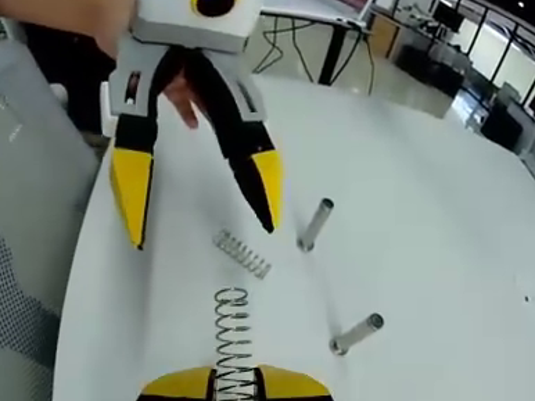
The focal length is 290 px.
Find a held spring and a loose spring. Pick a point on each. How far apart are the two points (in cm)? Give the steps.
Held spring: at (234, 336), depth ≈ 20.9 cm
Loose spring: at (241, 253), depth ≈ 25.2 cm
Offset across the image ≈ 6.0 cm
Depth offset = 25.2 − 20.9 = 4.3 cm
Distance = √(offset across the image² + depth offset²) = √(6.0² + 4.3²) = 7.4 cm
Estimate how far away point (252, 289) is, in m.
0.234
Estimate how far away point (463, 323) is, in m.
0.231
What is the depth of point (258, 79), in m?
0.482
